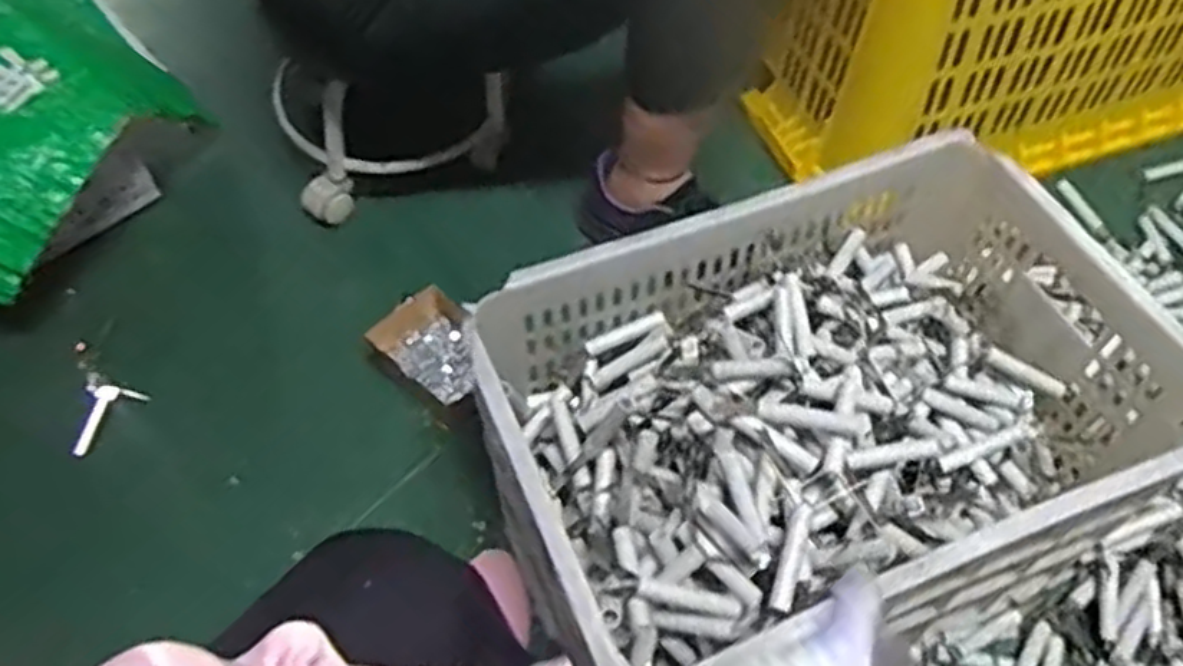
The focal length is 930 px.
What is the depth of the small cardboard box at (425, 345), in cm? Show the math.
Edge pixels: (390, 311), (473, 390)
True size ~ 13.0 cm
Size in the image = sqrt((473 - 390)**2 + (390 - 311)**2) = 115 px
Depth = focal length * true size / size in the image = 930 * 13.0 / 115 = 105.1 cm
